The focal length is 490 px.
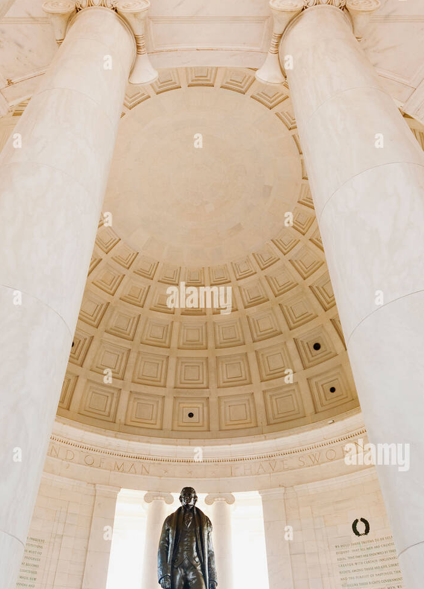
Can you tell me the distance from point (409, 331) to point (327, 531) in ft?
63.9

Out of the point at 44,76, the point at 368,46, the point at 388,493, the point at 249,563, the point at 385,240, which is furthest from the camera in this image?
the point at 249,563

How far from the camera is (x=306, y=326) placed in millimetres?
26608

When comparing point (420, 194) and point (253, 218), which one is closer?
point (420, 194)

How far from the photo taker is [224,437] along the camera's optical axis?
25954mm

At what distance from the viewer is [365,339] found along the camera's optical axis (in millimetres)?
4778

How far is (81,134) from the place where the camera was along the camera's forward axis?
6.53 m

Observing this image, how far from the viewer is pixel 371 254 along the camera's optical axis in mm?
5182

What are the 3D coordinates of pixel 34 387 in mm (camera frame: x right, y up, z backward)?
(-1562, -814, -4243)

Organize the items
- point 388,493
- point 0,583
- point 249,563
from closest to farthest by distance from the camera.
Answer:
1. point 0,583
2. point 388,493
3. point 249,563

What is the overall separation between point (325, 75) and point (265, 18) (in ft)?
12.4

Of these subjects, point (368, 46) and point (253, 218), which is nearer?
point (368, 46)

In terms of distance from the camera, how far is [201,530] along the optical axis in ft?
40.5

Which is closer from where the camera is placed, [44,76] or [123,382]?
[44,76]

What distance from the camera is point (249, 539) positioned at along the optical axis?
24995 millimetres

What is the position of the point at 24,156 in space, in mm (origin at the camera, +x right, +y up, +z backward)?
(-2243, 1637, -5952)

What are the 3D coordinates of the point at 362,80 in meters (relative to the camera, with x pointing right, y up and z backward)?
(2.07, 2.94, -7.09)

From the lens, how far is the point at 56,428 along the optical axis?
22418 millimetres

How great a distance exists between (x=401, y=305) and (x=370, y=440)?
1.28 meters

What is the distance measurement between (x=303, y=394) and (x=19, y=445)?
23348 mm

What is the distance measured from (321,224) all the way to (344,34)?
13.0ft

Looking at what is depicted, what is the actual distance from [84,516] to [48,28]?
18991mm

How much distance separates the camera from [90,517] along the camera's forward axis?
21282 mm
